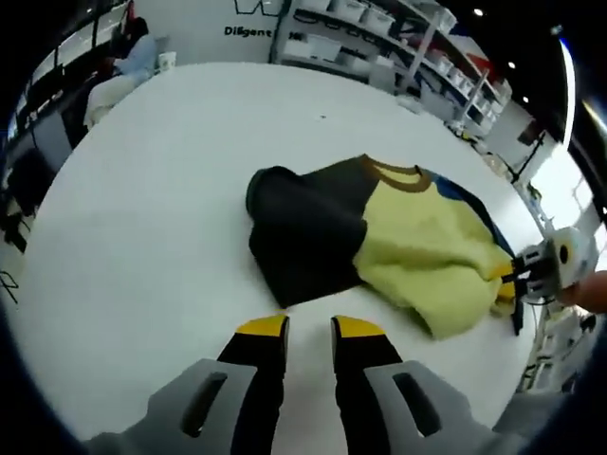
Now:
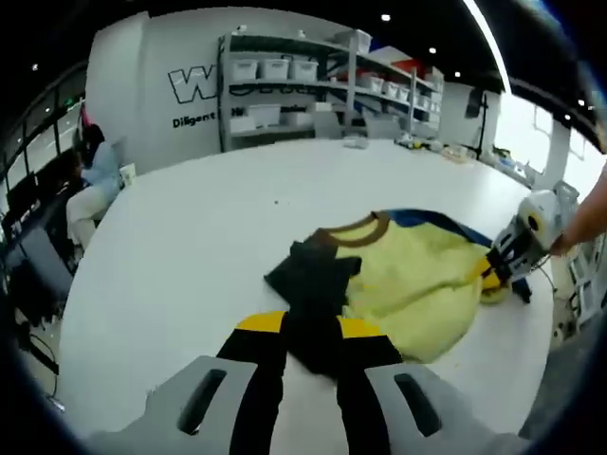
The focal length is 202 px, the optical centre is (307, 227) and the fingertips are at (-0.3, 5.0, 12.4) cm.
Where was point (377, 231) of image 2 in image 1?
[417, 185]
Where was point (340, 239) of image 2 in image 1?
[382, 173]
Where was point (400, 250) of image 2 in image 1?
[436, 213]
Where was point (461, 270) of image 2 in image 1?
[485, 262]
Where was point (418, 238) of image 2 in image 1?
[452, 211]
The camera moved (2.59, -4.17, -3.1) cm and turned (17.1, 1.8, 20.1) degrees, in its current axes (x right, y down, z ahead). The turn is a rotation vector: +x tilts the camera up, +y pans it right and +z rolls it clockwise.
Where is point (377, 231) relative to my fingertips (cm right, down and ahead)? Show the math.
Match in image 1: (417, 185)
Lens distortion: too large to triangulate
Depth: about 31.7 cm
Right of the camera: about 11.4 cm
Down from the camera: about 0.8 cm
Offset = (right, down, depth) - fingertips = (11.4, 0.8, 31.7) - (-0.3, 5.0, 12.4) = (11.7, -4.2, 19.3) cm
Is that point where the fingertips would close? no
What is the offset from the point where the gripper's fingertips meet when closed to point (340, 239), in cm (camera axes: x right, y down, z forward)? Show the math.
Match in image 1: (382, 173)
Lens distortion: too large to triangulate
Depth: about 30.0 cm
Right of the camera = (x - centre x) * depth / focal length = (340 - 307) * 30.0 / 202 = 4.9 cm
Down from the camera = (y - centre y) * depth / focal length = (239 - 227) * 30.0 / 202 = 1.8 cm
Offset = (right, down, depth) - fingertips = (4.9, 1.8, 30.0) - (-0.3, 5.0, 12.4) = (5.2, -3.2, 17.6) cm
Is that point where the fingertips would close? no
